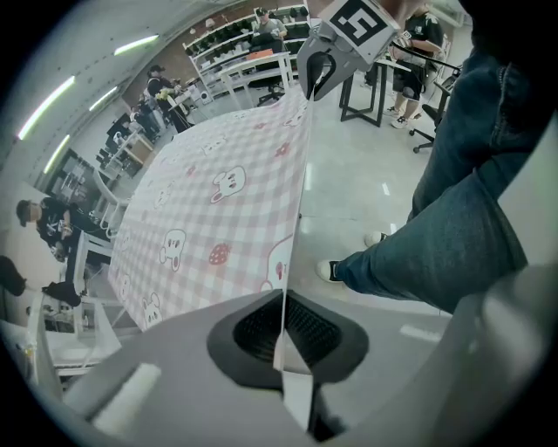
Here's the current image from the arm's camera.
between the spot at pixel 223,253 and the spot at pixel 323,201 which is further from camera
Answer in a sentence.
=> The spot at pixel 323,201 is deeper.
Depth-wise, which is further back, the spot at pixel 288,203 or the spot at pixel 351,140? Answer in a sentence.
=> It's the spot at pixel 351,140.
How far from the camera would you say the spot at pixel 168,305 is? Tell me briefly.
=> 7.0 inches from the camera.
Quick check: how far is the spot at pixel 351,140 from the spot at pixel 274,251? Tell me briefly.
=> Approximately 55.4 inches.
